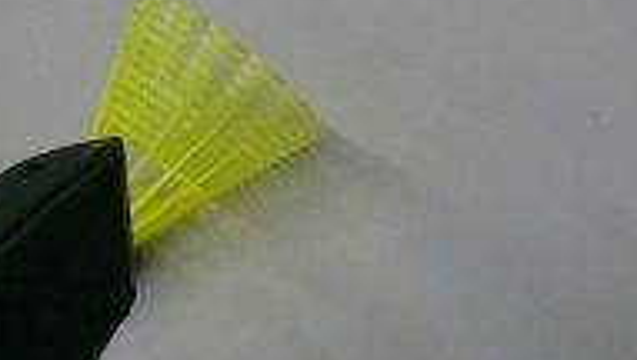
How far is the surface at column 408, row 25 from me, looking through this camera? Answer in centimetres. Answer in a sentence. The range from the camera to the surface at column 408, row 25 is 25.2 centimetres.
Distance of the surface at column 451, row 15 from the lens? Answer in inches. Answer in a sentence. Along the camera's viewing axis, the surface at column 451, row 15 is 9.9 inches out.
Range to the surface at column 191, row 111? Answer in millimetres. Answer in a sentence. The z-distance from the camera to the surface at column 191, row 111 is 188 millimetres.
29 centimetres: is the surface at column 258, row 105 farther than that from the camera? no
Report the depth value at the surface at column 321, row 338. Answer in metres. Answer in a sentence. Along the camera's viewing axis, the surface at column 321, row 338 is 0.185 metres out.
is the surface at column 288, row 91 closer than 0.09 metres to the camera no
